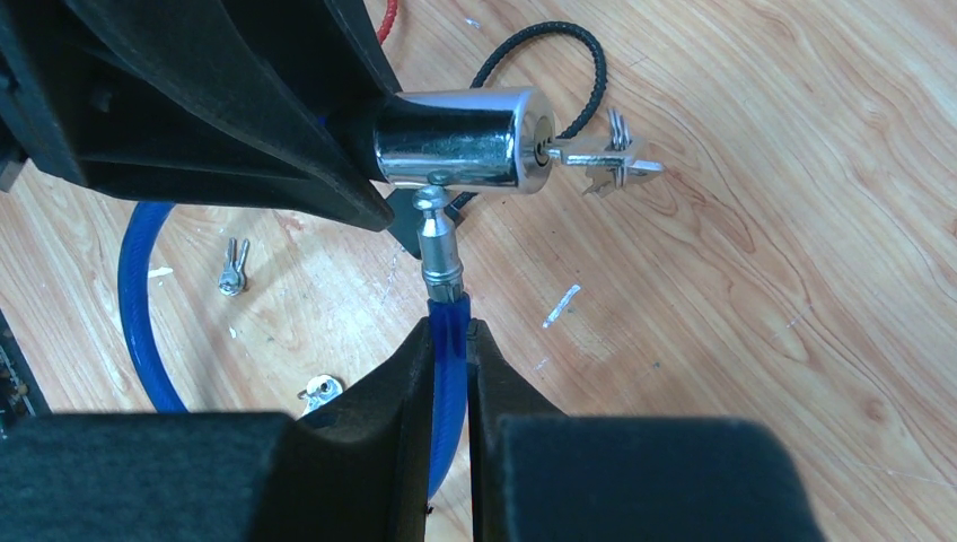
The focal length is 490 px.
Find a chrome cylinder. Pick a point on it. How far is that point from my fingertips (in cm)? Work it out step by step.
Where the fingertips would meet: pixel (454, 332), depth ≈ 14.9 cm
Chrome cylinder: pixel (463, 140), depth ≈ 11.1 cm
Forward = object depth − fingertip depth = 11.1 − 14.9 = -3.8 cm
Right of the fingertips ≈ 0.3 cm
Down from the fingertips ≈ -4.9 cm
Straight-line distance = √(forward² + right² + down²) = √((-3.8)² + 0.3² + (-4.9)²) = 6.2 cm
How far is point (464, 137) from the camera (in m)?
0.111
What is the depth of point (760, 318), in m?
0.214
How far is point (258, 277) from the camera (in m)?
0.278
